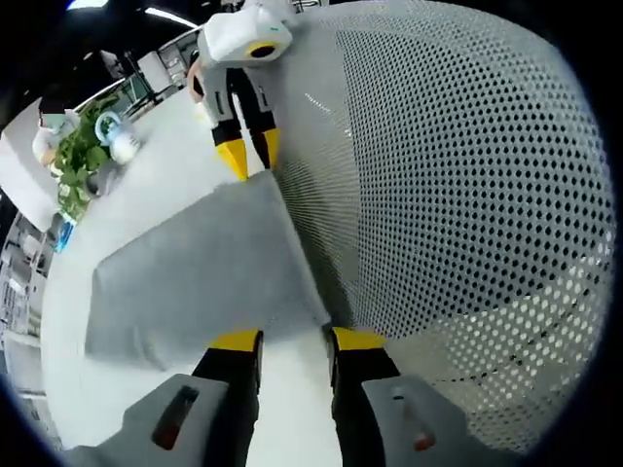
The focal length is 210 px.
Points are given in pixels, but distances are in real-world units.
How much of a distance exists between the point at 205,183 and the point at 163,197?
0.304 ft

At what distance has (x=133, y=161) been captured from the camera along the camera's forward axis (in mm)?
457

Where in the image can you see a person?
(49, 136)

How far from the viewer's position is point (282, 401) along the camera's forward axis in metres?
0.118

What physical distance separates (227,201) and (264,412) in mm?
219

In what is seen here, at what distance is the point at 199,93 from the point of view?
15.9cm

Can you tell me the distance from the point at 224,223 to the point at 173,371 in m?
0.165

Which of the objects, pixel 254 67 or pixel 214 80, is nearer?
pixel 214 80

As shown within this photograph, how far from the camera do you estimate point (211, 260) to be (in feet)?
0.627

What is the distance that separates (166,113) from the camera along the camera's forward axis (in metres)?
0.683

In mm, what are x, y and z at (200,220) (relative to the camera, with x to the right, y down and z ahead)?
(-120, -19, 219)

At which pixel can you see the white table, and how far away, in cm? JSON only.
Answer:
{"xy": [161, 146], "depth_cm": 42.5}

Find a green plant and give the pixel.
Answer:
[78,161]

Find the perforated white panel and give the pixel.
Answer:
(458, 175)

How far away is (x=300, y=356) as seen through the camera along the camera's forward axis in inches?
5.33

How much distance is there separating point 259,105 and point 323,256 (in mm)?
175

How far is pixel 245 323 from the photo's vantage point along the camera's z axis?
0.505 feet

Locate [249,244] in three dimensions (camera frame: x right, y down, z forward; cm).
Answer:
(-5.2, 0.8, 19.4)

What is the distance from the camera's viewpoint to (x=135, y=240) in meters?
0.232

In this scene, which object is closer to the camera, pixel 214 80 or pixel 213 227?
pixel 214 80

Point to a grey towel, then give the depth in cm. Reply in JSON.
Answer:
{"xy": [204, 263], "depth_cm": 19.0}

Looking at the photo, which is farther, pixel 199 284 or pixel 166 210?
pixel 166 210
